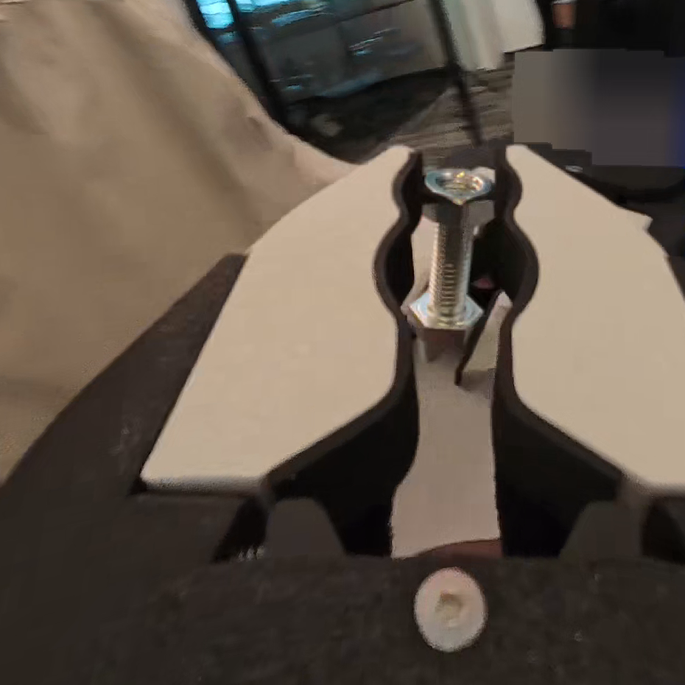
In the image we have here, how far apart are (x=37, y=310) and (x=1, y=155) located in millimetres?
79

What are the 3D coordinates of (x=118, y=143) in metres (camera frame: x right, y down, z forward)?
(-0.125, -0.119, 0.352)

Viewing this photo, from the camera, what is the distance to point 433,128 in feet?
12.243

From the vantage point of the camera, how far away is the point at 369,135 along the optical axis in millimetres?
4028

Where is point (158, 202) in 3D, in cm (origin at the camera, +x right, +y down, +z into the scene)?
(-10.3, -8.7, 36.1)

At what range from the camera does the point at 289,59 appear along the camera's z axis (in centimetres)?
457.8

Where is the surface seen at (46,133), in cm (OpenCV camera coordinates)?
(-15.2, -11.6, 33.0)

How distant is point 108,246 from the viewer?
34.7cm

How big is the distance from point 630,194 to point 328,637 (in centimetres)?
18.6

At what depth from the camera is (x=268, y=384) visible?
8.0 cm

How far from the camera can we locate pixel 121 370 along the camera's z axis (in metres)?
0.084

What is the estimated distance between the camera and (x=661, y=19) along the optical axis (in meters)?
0.173

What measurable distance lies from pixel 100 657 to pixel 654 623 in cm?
4.4

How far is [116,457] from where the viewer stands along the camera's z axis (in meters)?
0.076

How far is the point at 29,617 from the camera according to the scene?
6.6cm
